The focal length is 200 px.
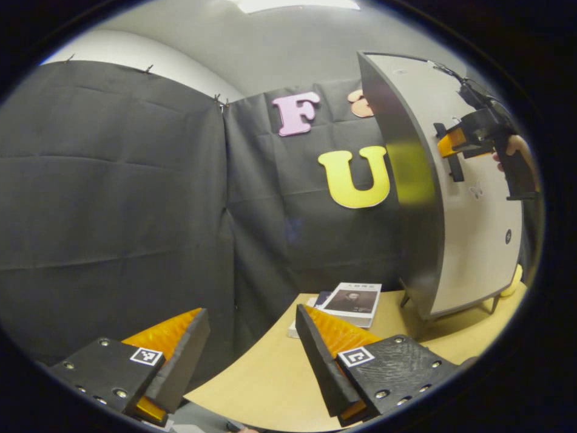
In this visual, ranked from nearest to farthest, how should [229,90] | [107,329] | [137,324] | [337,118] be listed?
[107,329]
[137,324]
[337,118]
[229,90]

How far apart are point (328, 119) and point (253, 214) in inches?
28.69

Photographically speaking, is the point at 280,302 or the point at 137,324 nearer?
the point at 137,324

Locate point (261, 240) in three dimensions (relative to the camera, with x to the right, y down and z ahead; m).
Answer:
(-0.140, 0.144, 0.995)

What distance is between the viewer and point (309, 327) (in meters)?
0.108

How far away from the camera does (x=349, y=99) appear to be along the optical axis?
36.08 inches

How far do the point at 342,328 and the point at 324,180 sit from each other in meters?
0.886

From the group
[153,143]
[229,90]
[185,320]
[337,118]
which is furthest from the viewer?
[229,90]

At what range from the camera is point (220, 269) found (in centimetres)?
86.1

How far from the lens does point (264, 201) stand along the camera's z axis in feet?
3.225

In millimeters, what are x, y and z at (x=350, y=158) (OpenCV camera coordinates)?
(324, -325, 902)

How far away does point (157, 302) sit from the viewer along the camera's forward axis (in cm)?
53.0

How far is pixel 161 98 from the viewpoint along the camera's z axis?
64.6 cm

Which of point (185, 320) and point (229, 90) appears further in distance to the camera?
point (229, 90)

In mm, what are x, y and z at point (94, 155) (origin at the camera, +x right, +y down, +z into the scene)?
(-647, -250, 378)

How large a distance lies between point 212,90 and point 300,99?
1.308m

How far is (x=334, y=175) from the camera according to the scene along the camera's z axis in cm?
91.6

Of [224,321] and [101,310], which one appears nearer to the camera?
[101,310]

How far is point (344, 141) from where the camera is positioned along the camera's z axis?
3.012 ft

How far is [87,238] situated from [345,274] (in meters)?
1.078

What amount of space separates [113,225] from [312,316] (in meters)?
0.671

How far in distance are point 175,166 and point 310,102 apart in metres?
0.868

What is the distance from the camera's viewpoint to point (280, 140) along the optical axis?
0.994 m
